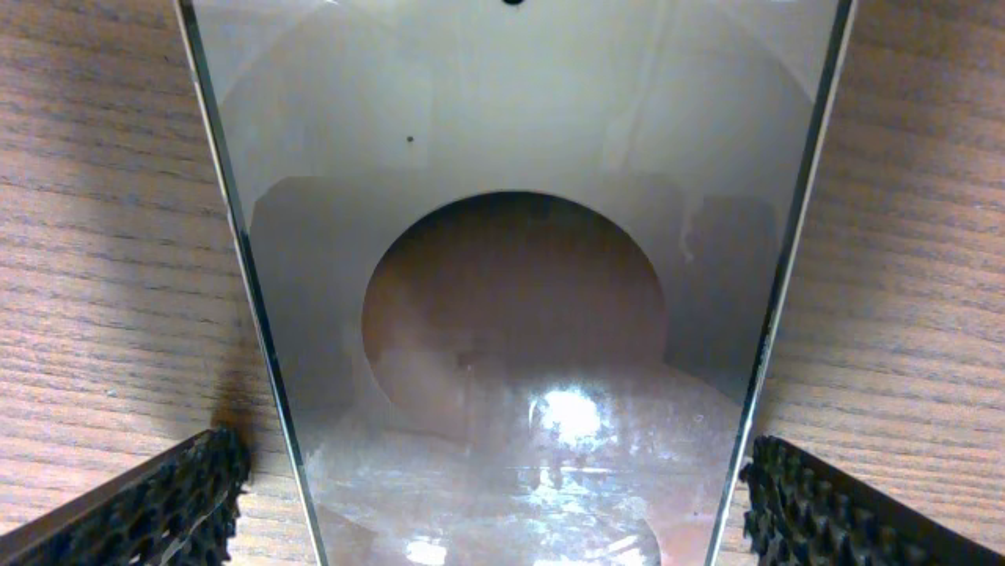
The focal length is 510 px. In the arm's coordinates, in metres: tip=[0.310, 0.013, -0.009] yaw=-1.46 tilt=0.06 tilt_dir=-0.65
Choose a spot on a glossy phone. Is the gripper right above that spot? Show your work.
Glossy phone: at (518, 236)
Where the gripper would land: (501, 464)
Offset right in the image ≈ 0.002 m
Offset up in the image ≈ 0.044 m
Image right, in the arm's axes = (cos(yaw), sin(yaw)) = (cos(-1.46), sin(-1.46)) = (0.111, -0.994)
Image up, in the arm's axes = (-sin(yaw), cos(yaw)) = (0.994, 0.111)
Move = offset right × image right + offset up × image up = 0.002 × (0.111, -0.994) + 0.044 × (0.994, 0.111) = (0.044, 0.003) m
New position = tip + move = (0.310, 0.013) + (0.044, 0.003) = (0.354, 0.016) m
Distance to move = √(0.044² + 0.003²) = 0.044 m
Lined up (within 0.02 m)? 0.044 ≥ 0.02, so no
